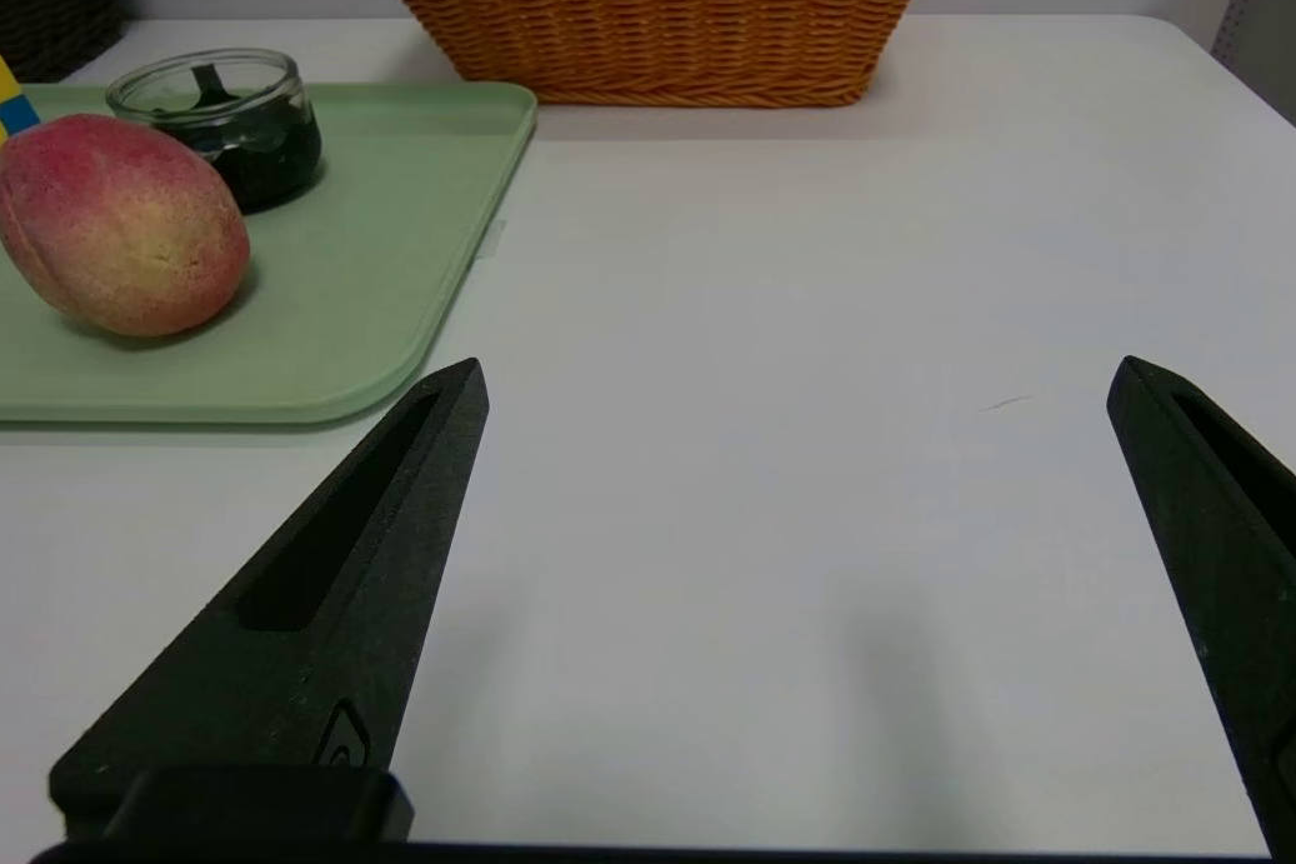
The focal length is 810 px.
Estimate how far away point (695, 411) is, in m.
0.266
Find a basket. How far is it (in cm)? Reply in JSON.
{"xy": [610, 34], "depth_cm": 41.3}
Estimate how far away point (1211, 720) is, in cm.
18.5
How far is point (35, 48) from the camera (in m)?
0.475
